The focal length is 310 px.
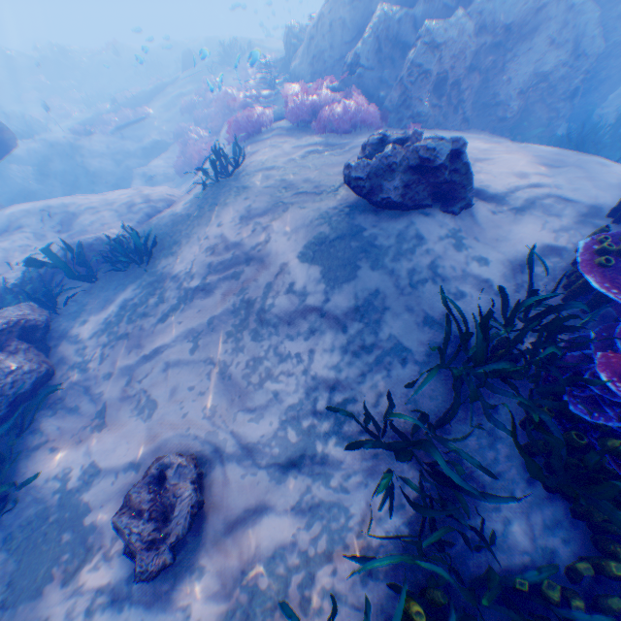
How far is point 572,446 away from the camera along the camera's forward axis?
125 inches

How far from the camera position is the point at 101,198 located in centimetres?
1004

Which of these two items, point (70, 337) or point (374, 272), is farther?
point (70, 337)

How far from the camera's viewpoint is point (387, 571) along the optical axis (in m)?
3.24

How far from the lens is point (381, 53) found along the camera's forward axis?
9.33 metres

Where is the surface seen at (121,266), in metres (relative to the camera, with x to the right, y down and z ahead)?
(-4.53, -1.06, 7.46)

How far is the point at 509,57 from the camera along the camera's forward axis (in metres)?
8.79

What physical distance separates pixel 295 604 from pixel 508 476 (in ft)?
8.89

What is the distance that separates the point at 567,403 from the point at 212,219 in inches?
257

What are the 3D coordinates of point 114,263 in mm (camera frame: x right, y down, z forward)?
(-4699, -1125, 7426)

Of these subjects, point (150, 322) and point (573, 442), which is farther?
point (150, 322)

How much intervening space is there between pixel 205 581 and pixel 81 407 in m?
3.50

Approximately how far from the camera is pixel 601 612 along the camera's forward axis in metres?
2.89

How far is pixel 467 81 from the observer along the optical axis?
885 centimetres

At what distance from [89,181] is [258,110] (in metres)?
14.4

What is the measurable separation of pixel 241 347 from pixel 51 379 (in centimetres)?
388

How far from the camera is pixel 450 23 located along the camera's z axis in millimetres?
7883

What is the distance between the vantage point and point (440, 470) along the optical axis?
370 cm

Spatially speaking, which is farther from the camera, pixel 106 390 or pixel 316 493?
pixel 106 390

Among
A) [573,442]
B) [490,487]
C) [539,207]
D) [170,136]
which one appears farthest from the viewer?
[170,136]

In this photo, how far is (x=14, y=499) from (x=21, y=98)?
34166 mm

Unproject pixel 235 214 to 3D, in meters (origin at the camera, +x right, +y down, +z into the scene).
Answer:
(-1.54, -1.96, 6.36)

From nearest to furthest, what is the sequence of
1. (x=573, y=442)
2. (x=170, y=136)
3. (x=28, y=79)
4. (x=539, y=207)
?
(x=573, y=442) → (x=539, y=207) → (x=170, y=136) → (x=28, y=79)
